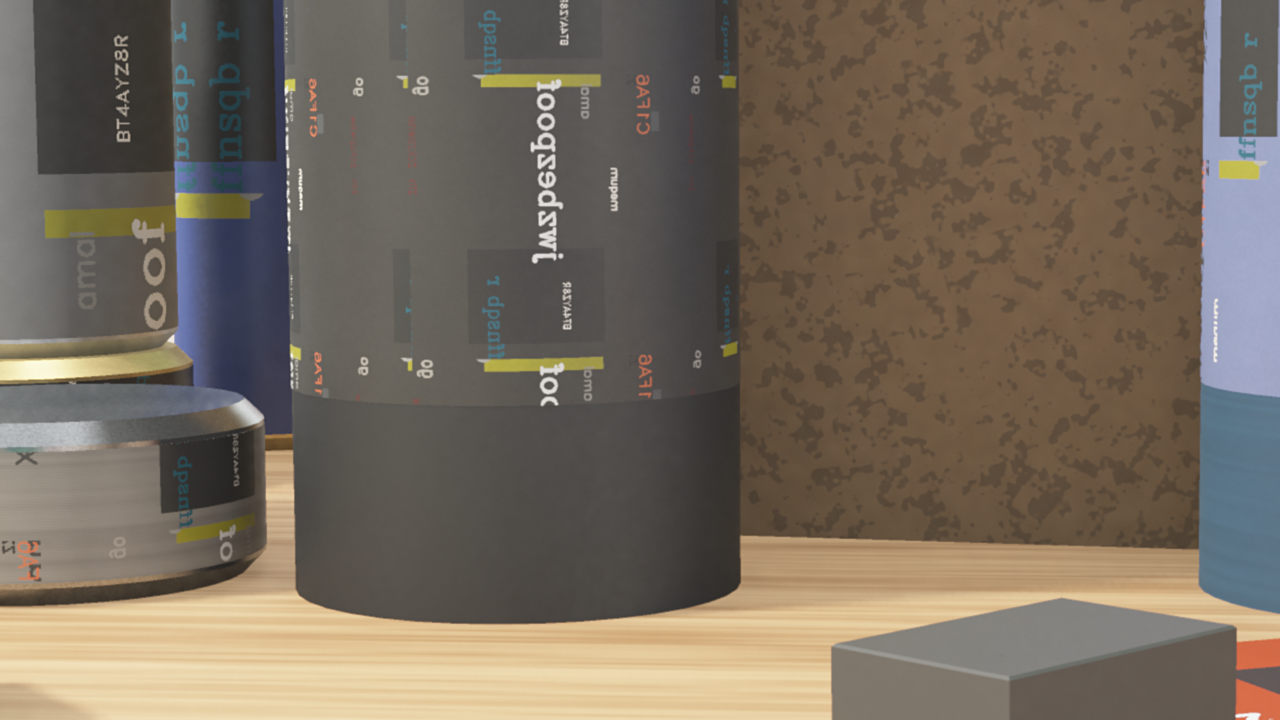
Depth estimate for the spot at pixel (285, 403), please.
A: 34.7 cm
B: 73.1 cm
B
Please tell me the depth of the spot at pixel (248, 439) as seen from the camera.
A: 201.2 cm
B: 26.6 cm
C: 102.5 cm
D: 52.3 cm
D
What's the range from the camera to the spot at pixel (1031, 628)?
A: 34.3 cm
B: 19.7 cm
A
